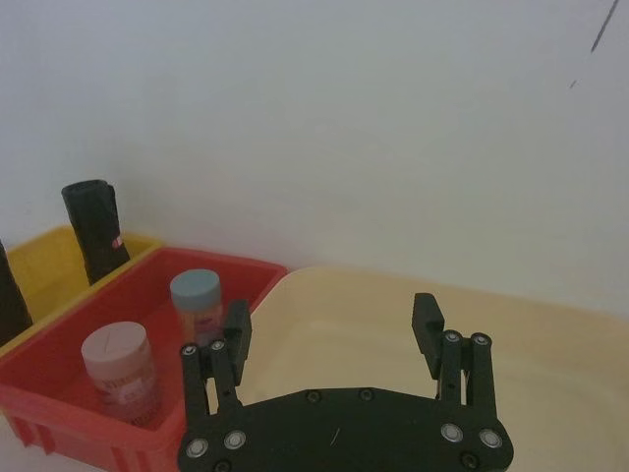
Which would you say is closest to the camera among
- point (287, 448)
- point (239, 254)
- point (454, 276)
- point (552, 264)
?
point (287, 448)

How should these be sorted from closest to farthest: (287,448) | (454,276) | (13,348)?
(287,448) → (13,348) → (454,276)

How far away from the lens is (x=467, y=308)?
1.303ft

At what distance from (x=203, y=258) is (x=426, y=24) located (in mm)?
337

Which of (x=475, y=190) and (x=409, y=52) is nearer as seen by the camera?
(x=409, y=52)

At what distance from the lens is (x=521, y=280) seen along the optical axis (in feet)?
1.240

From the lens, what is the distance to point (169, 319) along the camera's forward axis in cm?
46.1

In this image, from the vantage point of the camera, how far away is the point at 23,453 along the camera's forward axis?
313 mm

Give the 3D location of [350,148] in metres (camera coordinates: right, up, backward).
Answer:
(0.033, 0.085, -0.379)

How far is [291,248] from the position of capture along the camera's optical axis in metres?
0.452

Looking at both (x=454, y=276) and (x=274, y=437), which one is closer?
(x=274, y=437)

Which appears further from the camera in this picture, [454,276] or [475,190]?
[454,276]

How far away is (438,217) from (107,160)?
40.8 cm

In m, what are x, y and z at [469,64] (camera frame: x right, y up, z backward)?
(0.125, 0.140, -0.313)

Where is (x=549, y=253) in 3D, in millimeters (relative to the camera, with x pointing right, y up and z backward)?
(218, -16, -357)

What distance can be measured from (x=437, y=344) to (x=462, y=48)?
0.260 metres

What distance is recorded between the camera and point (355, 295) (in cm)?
42.9

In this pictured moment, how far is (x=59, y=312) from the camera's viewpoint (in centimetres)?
36.3

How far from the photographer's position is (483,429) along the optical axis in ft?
0.341

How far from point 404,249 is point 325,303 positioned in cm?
10.8

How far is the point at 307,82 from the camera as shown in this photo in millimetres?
364

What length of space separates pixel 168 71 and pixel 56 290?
329 millimetres

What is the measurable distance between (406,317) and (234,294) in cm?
20.4
